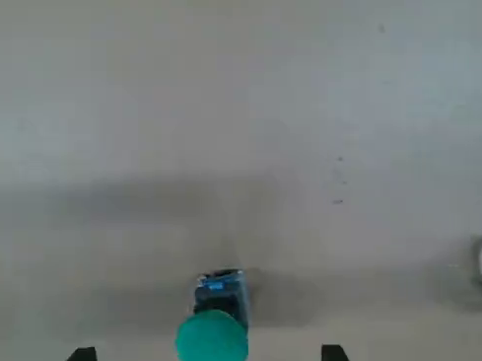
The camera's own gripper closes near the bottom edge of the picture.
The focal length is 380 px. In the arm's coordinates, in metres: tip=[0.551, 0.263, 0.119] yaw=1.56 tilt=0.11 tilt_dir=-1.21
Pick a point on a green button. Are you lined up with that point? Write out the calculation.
Green button: at (212, 343)
Where the gripper would land: (238, 268)
Offset right in the image ~ -0.008 m
Offset up in the image ~ -0.021 m
Image right, in the arm's axes = (cos(yaw), sin(yaw)) = (cos(1.56), sin(1.56)) = (0.011, 1.000)
Image up, in the arm's axes = (-sin(yaw), cos(yaw)) = (-1.000, 0.011)
Move = offset right * image right + offset up * image up = -0.008 * (0.011, 1.000) + (-0.021) * (-1.000, 0.011) = (0.021, -0.008) m
New position = tip + move = (0.551, 0.263) + (0.021, -0.008) = (0.572, 0.255) m
Distance to move = sqrt(0.021**2 + (-0.008)**2) = 0.022 m
Lined up (within 0.02 m)? 0.022 >= 0.02, so no
